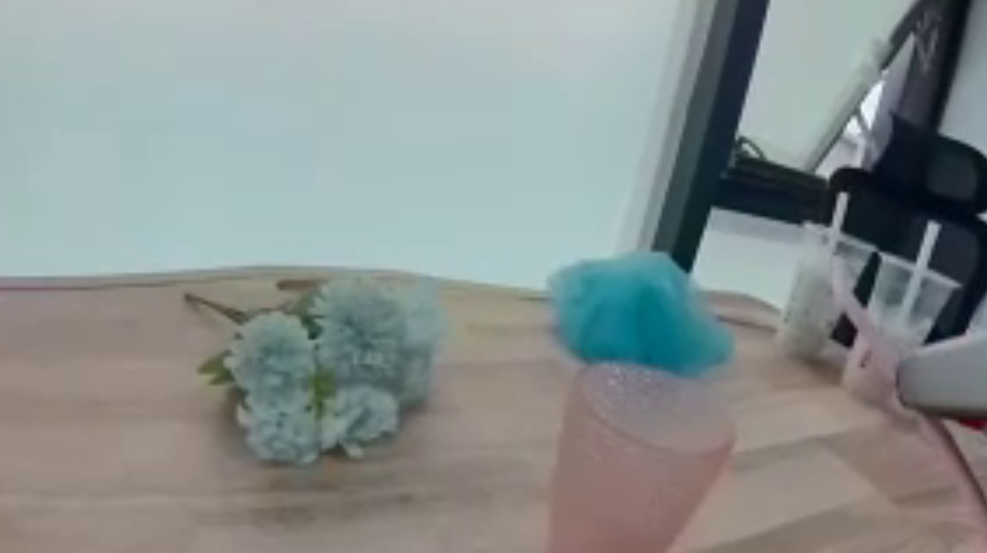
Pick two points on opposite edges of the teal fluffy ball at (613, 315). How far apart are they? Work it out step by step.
Actual span ~ 15.5 cm
Opposite edges: (554, 315), (712, 315)
Span in the image = 712 - 554 = 158 px
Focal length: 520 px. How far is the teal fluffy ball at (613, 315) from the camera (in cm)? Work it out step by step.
Depth = focal length * actual span / span in the image = 520 * 15.5 / 158 = 51.0 cm
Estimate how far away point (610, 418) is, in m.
0.240
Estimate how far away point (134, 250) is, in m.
0.747
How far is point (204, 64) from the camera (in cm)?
66.8
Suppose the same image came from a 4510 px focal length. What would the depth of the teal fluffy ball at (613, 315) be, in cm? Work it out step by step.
Depth = focal length * actual span / span in the image = 4510 * 15.5 / 158 = 442.4 cm
